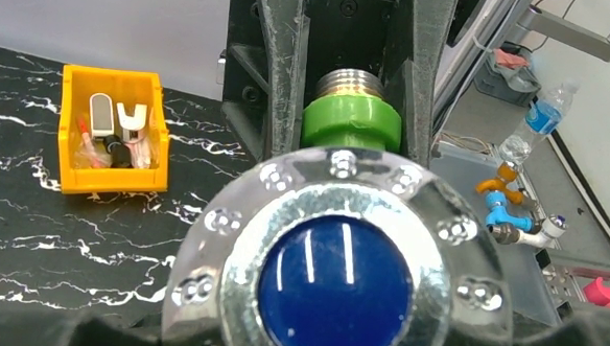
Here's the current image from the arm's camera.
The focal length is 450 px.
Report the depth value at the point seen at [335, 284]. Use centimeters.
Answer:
Looks like 7.4cm.
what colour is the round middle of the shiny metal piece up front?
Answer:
it's a deep blue.
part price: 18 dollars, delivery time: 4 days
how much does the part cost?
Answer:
18 dollars
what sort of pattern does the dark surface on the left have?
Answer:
white marble-like veins
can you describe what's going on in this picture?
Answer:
a gripper is reaching over a black marbled surface, with a shiny metal ring around a blue centre right in front of the camera and a green part with metal threads behind it. a yellow bin holding a few small items sits on the left. over on the right there's a plastic bottle and some colourful parts.
